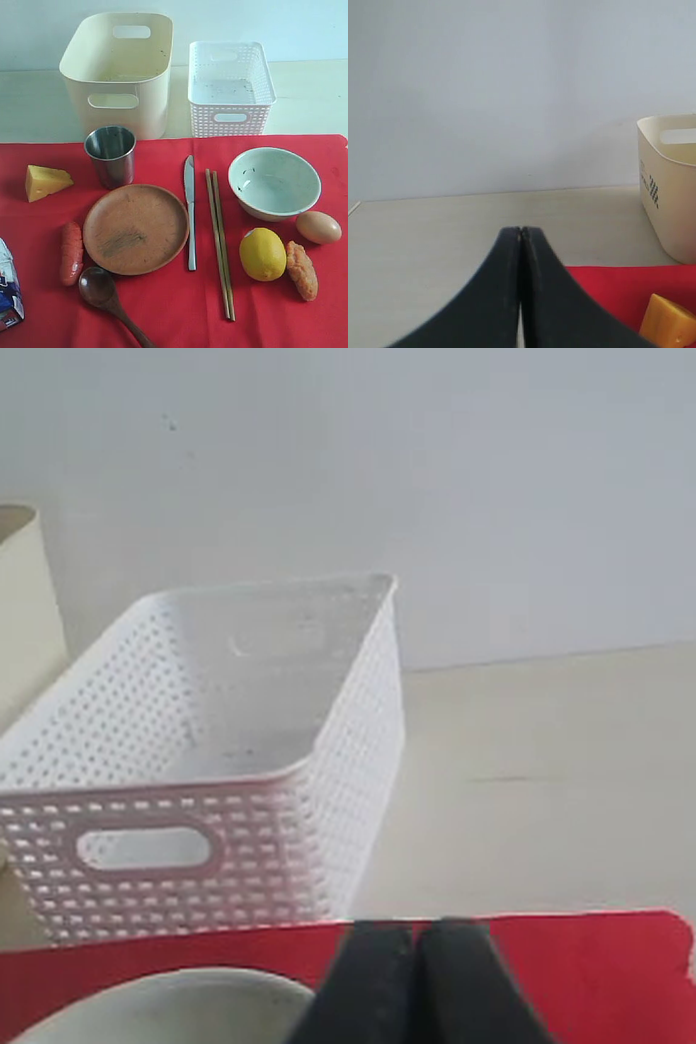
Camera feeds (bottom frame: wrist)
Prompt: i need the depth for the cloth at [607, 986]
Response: Its depth is about 42.2 cm.

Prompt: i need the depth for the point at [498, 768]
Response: Its depth is about 59.0 cm.

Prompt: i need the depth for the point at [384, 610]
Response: Its depth is about 58.1 cm.

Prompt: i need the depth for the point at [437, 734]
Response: Its depth is about 63.6 cm.

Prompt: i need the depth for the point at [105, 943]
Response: Its depth is about 50.0 cm.

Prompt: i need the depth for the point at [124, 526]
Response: Its depth is about 71.4 cm.

